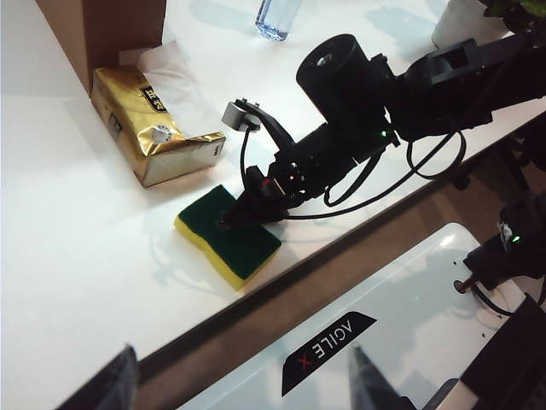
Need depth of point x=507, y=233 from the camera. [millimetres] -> 488 mm
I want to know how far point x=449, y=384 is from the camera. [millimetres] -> 337 mm
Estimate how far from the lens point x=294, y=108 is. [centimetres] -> 62.1 cm
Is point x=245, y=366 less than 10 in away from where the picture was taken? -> Nope
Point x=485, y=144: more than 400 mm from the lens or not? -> Yep
